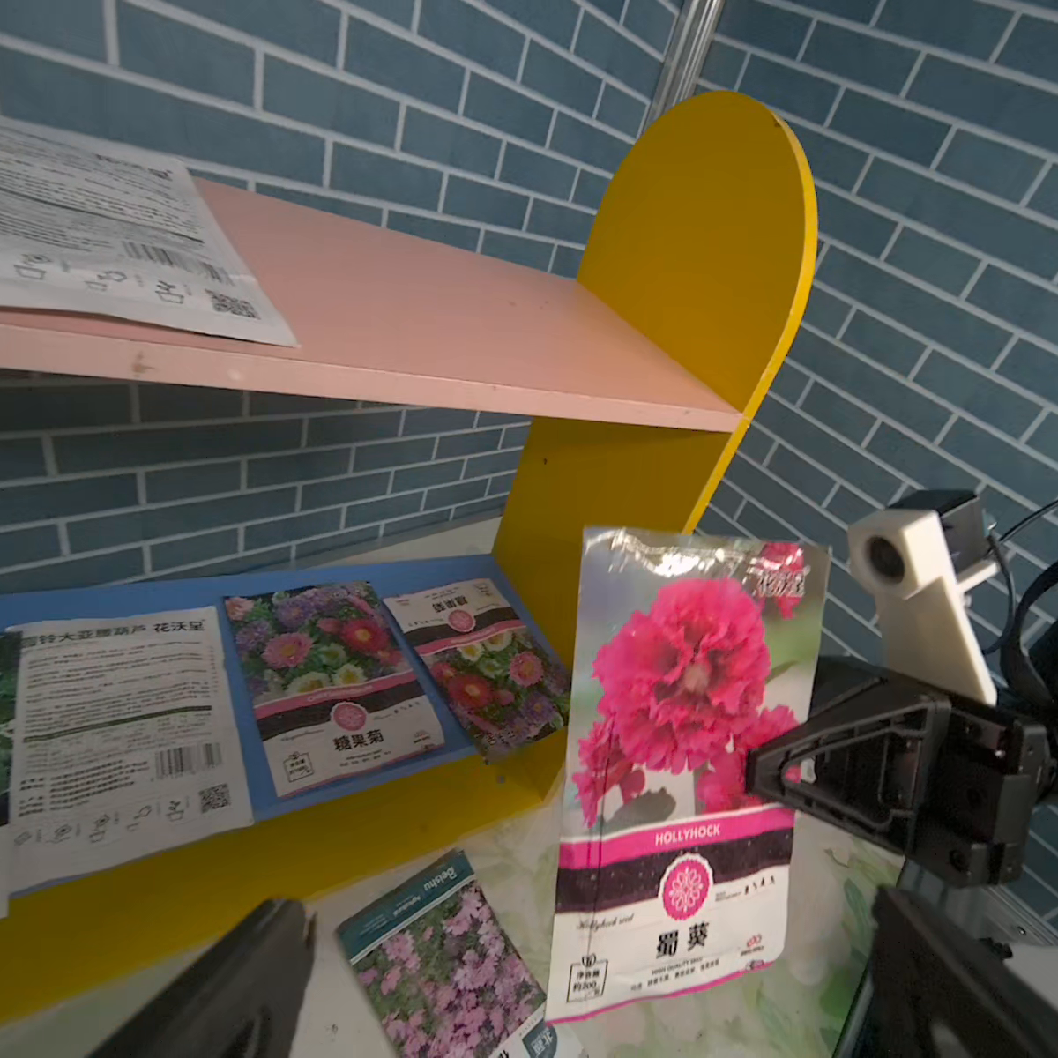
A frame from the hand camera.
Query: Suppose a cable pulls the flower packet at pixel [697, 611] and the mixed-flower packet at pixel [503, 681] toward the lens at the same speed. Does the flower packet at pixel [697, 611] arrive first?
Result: yes
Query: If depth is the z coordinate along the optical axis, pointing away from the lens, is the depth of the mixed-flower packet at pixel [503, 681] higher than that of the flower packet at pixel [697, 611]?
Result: yes
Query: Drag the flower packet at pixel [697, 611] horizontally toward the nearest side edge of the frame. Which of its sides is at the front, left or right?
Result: right
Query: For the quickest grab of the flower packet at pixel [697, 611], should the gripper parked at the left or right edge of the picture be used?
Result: right
